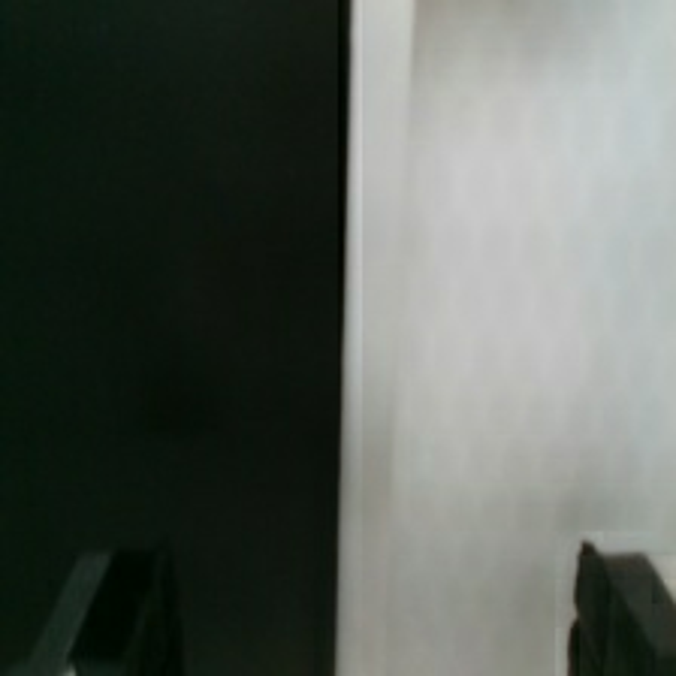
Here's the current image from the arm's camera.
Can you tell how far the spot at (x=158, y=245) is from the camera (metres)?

0.087 m

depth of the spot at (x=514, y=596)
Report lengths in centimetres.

9.6 cm

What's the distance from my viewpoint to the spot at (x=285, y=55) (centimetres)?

8.1 cm

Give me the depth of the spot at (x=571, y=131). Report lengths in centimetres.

8.1 cm

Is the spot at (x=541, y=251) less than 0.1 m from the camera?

yep

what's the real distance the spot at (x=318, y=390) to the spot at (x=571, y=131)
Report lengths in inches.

2.0 in

